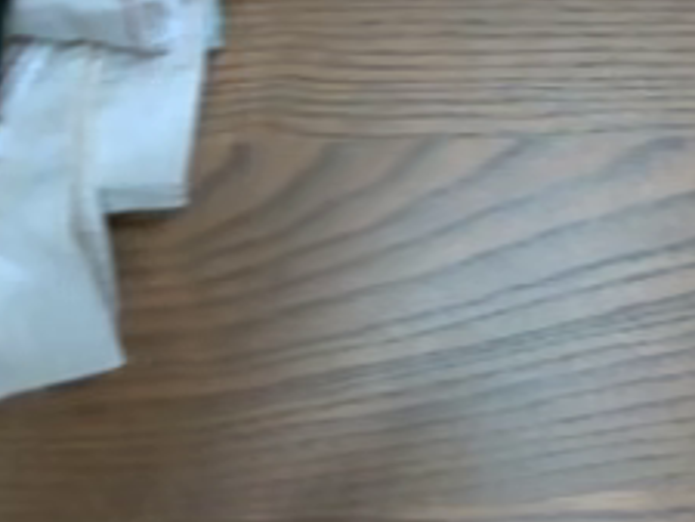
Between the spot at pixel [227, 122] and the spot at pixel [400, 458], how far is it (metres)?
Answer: approximately 0.123 metres
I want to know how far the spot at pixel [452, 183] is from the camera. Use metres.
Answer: approximately 0.332 metres
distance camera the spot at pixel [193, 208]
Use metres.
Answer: approximately 0.332 metres
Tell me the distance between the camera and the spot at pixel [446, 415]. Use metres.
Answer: approximately 0.325 metres
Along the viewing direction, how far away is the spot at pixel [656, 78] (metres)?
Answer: approximately 0.335 metres
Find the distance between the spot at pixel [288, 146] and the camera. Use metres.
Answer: approximately 0.333 metres
